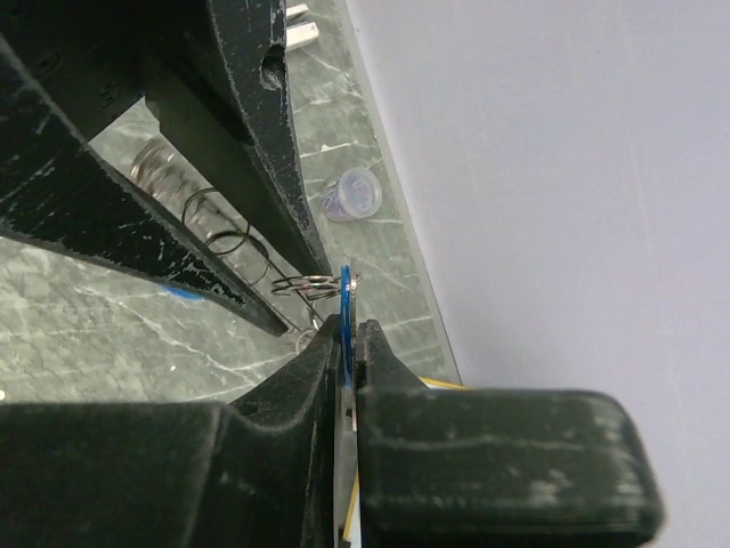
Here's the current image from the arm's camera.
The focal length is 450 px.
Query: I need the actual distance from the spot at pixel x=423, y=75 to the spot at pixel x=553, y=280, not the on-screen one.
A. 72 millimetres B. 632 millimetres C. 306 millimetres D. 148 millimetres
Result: C
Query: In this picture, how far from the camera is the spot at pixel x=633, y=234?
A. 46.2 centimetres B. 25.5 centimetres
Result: A
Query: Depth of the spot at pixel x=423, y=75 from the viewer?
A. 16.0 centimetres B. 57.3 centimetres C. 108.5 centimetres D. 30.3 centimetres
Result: B
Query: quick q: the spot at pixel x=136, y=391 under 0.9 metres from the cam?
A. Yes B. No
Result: A
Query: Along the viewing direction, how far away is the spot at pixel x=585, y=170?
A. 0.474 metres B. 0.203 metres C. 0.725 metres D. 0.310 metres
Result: A
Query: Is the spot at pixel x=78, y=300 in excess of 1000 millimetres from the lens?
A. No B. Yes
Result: A
